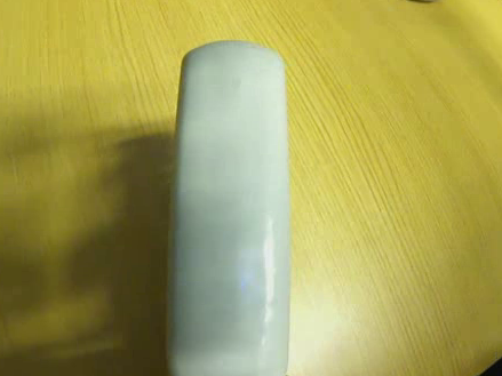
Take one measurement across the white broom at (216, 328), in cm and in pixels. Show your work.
Actual size ≈ 3.5 cm
Edges: (169, 328), (288, 328)
Size in pixels = 288 − 169 = 119 px
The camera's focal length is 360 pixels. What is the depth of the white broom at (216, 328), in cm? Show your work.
Distance = focal length × actual size ÷ size in pixels = 360 × 3.5 ÷ 119 = 10.6 cm
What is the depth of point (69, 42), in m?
0.226
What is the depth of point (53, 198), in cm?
19.9
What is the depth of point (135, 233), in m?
0.200
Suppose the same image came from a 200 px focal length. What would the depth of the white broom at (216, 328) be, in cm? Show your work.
Distance = focal length × actual size ÷ size in pixels = 200 × 3.5 ÷ 119 = 5.9 cm
